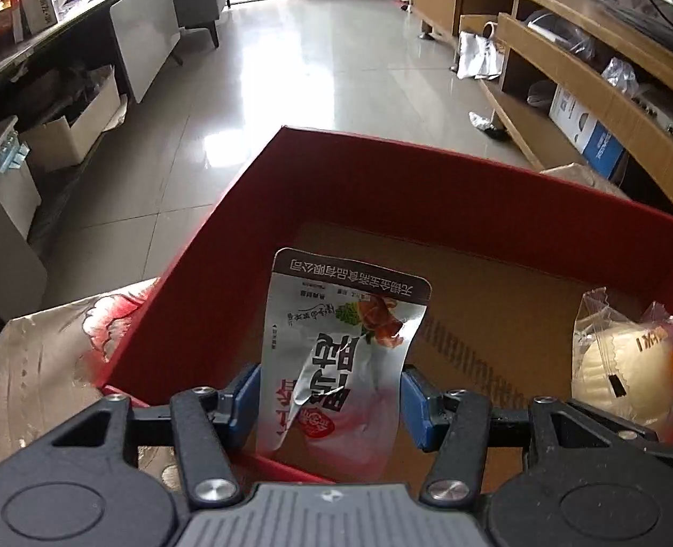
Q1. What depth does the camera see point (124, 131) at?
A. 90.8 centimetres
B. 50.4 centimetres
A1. A. 90.8 centimetres

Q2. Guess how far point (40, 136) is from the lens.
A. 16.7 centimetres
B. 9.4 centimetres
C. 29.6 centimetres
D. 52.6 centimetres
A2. D. 52.6 centimetres

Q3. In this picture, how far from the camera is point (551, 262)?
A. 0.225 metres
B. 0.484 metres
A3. A. 0.225 metres

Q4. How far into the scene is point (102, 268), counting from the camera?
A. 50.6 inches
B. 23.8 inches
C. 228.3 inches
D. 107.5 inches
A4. B. 23.8 inches

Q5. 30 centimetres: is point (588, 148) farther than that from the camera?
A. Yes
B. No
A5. A. Yes

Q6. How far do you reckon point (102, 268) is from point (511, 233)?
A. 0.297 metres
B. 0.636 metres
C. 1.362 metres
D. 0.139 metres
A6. B. 0.636 metres

